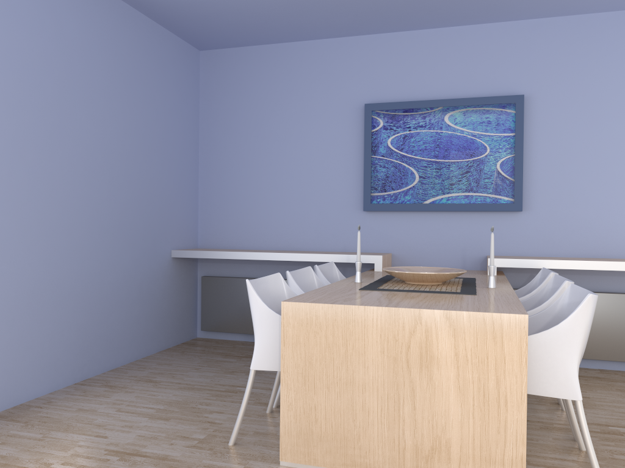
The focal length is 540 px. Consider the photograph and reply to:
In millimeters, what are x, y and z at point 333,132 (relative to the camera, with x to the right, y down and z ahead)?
(183, -882, 4699)

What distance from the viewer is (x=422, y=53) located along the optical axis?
447 centimetres

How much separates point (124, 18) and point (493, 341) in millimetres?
3467

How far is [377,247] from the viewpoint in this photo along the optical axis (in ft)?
15.1

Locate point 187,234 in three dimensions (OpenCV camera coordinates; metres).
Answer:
(-1.13, 0.00, 4.90)

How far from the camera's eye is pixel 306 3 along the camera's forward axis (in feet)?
13.0

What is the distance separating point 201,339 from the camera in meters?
5.00

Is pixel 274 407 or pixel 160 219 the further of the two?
pixel 160 219

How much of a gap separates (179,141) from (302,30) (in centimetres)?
142

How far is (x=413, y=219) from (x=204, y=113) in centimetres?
219

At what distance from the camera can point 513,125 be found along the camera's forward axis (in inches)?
165

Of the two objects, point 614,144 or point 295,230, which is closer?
point 614,144

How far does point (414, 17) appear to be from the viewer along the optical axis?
4226 mm

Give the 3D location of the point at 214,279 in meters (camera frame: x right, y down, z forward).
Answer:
(-0.90, 0.42, 4.96)

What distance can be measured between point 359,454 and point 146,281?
2.61 meters

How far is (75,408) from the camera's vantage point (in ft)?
10.1

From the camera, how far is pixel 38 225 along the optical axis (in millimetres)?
3247

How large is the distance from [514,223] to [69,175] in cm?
327

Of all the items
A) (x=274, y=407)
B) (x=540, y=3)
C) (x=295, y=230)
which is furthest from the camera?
(x=295, y=230)

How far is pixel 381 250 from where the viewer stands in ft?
15.0

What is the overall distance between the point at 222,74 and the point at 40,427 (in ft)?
11.1

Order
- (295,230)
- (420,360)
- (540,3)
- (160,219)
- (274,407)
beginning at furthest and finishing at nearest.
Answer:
(295,230)
(160,219)
(540,3)
(274,407)
(420,360)

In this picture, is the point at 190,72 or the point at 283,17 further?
the point at 190,72
